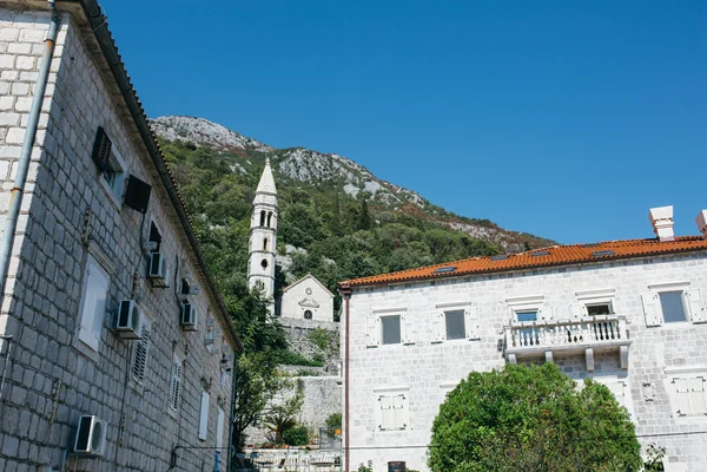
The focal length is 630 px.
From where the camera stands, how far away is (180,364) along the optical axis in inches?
609

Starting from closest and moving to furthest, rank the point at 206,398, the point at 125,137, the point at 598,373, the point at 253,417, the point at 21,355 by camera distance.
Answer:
1. the point at 21,355
2. the point at 125,137
3. the point at 206,398
4. the point at 598,373
5. the point at 253,417

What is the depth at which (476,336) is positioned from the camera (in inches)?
939

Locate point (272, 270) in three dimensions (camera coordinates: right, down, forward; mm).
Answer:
(-9412, 4053, 73625)

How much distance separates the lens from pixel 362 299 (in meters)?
26.1

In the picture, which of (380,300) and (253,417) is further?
(253,417)

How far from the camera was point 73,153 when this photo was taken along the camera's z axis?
882cm

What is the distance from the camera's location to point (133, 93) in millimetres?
10508

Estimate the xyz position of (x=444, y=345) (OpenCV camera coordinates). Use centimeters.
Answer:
(348, 416, 2408)

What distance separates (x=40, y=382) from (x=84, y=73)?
439 centimetres

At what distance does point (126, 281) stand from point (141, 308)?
33.9 inches

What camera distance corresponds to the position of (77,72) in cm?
893

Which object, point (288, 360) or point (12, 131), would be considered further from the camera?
point (288, 360)

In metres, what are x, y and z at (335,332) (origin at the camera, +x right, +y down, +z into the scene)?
(-1.82, 9.57, 62.91)

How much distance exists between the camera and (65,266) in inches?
338

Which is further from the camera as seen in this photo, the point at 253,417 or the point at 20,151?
the point at 253,417

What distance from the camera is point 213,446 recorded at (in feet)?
64.7

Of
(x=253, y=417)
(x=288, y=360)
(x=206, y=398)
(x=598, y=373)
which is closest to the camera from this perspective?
(x=206, y=398)

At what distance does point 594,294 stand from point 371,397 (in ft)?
30.0

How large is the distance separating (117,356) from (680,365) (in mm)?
18620

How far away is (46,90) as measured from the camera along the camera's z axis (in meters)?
8.20

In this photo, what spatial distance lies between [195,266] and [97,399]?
7.55m

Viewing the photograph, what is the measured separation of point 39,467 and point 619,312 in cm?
2013
